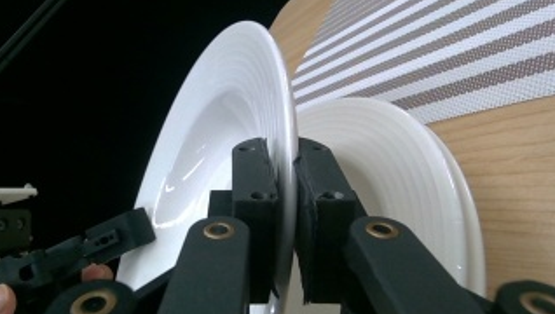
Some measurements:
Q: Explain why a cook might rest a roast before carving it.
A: Resting lets the juices settle back into the meat, so less runs out when it is cut.
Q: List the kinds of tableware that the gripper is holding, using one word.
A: Plate
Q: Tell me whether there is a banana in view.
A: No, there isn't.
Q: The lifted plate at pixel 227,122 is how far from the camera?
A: Roughly 21.2 centimeters.
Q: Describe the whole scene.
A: A black gripper is holding a white dish tilted up on its edge, with more white dishware behind it. They are at a wooden table with a grey and white striped mat, and the area to the left is very dark. Part of a person's fingers shows at the lower left.
